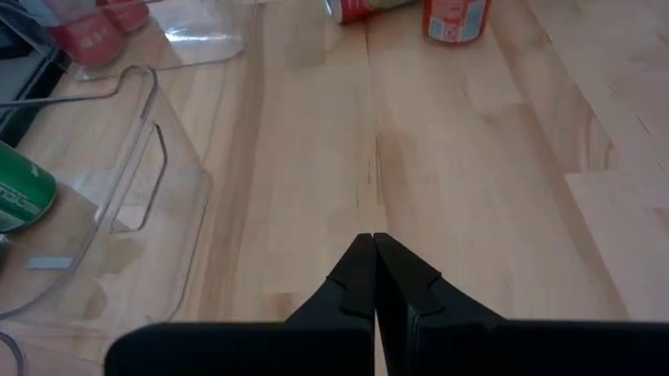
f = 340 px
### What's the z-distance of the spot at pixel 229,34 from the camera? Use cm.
42.5cm

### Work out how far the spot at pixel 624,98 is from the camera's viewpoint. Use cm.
29.0cm

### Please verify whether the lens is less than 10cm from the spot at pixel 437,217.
no

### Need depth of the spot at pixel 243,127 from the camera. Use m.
0.334m

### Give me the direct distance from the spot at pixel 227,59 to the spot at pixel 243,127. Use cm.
12.0cm

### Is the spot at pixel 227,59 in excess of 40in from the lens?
no

